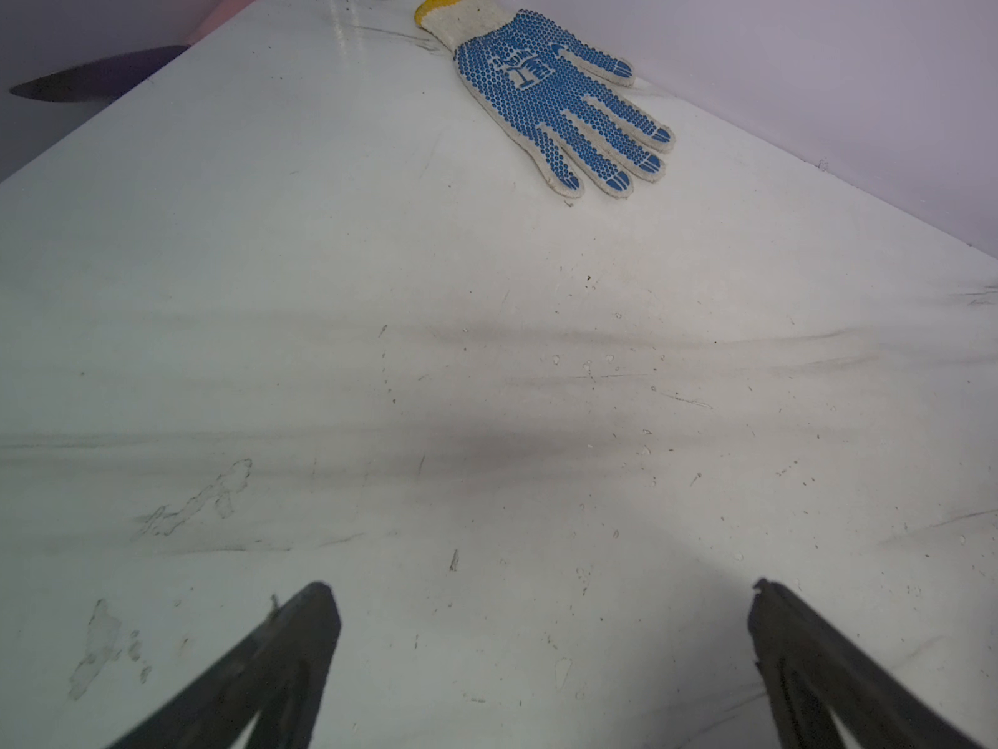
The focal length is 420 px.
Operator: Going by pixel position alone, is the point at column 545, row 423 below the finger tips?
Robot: no
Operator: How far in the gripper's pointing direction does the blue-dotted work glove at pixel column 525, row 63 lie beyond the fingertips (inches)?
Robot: 13.6
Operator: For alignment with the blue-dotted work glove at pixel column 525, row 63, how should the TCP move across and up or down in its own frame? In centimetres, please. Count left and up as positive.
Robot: 2.2, 14.0
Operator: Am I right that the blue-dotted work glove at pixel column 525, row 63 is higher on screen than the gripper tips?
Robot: yes
